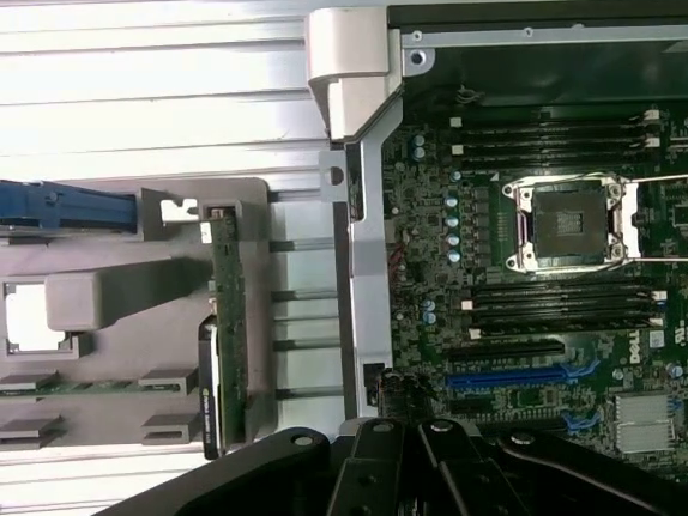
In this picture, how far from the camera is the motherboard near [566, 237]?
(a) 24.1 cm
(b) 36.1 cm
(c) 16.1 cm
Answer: b
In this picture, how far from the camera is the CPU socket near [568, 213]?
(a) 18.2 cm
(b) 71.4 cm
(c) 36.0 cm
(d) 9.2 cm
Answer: c
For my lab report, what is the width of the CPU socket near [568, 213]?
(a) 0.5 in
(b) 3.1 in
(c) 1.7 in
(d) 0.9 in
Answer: b
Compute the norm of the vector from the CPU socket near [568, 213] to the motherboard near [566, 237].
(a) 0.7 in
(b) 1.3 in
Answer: a
